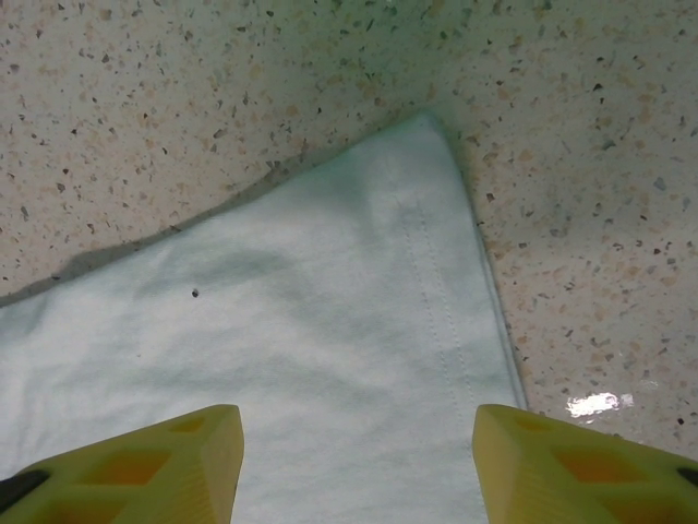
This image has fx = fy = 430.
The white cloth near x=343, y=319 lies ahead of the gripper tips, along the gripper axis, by 5.1 centimetres.
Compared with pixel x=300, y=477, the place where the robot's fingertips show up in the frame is higher.
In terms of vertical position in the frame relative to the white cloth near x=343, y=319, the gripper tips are further down.
